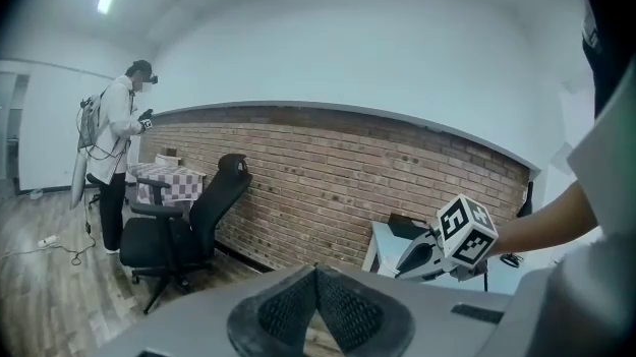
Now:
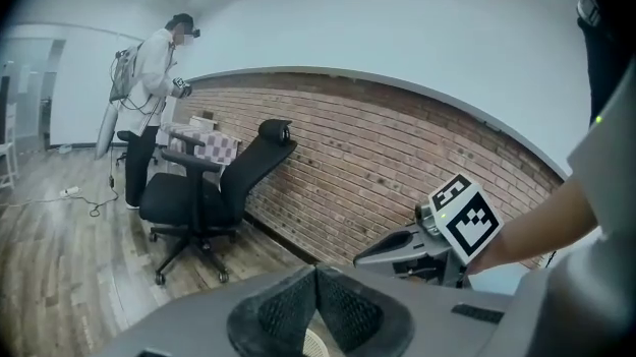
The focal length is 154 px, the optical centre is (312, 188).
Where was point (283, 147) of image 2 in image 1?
[240, 181]
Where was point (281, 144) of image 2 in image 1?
[238, 179]
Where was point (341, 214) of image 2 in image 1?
[305, 233]
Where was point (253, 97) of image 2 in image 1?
[212, 131]
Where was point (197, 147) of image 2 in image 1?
[164, 189]
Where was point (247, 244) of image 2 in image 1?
[225, 274]
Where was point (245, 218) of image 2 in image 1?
[220, 249]
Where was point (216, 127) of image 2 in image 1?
[181, 163]
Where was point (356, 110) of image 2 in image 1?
[305, 136]
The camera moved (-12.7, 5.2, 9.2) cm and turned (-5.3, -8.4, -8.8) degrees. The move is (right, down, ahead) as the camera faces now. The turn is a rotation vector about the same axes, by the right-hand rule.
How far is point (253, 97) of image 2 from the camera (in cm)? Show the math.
Match in image 1: (212, 131)
Lens distortion: too large to triangulate
Depth by eye ≈ 131.3 cm
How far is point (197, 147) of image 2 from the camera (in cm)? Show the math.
Match in image 1: (164, 189)
Lens distortion: too large to triangulate
Depth by eye ≈ 105.2 cm
